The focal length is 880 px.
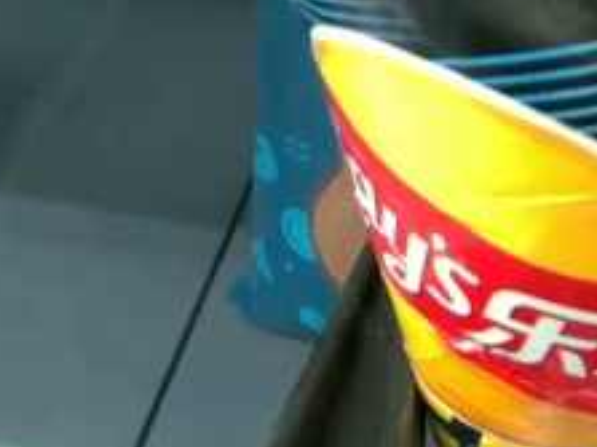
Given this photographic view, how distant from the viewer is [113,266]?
15.27 inches

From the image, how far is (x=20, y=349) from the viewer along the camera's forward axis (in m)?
0.373

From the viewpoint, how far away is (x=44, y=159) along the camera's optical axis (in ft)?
1.413

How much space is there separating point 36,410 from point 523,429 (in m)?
0.304

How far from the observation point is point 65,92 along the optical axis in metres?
0.454

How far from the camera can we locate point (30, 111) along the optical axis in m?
0.451

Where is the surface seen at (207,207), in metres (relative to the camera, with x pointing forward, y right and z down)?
(0.396, -0.035, -0.007)

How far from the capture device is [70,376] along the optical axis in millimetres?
361

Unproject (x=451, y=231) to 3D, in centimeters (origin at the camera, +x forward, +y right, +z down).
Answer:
(6.3, 1.1, 0.1)

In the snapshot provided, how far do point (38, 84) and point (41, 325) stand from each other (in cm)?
13.7

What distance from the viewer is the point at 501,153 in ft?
0.178

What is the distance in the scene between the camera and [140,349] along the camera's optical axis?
14.24 inches

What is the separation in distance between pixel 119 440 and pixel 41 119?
17.3cm

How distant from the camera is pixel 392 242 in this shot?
71 mm

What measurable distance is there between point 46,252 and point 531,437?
34.2cm

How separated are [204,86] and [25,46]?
0.099 m

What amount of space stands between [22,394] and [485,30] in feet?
1.113

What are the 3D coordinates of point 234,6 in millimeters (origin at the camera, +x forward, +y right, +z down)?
(470, -28, -109)
